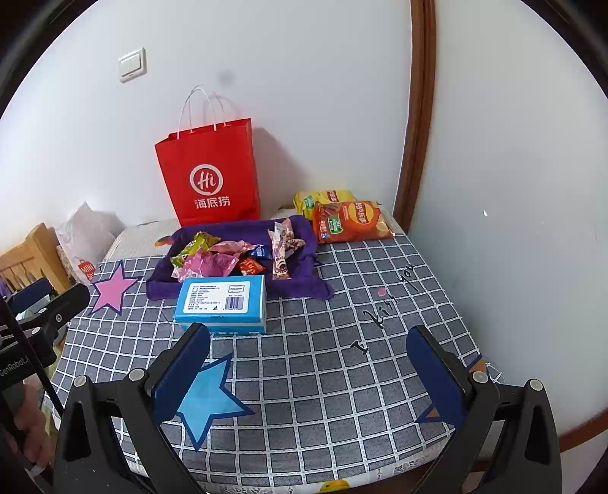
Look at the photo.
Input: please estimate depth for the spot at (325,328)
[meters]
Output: 0.386
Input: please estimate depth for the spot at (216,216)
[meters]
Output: 0.570
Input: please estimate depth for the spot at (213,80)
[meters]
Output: 0.427
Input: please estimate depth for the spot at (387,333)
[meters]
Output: 0.372
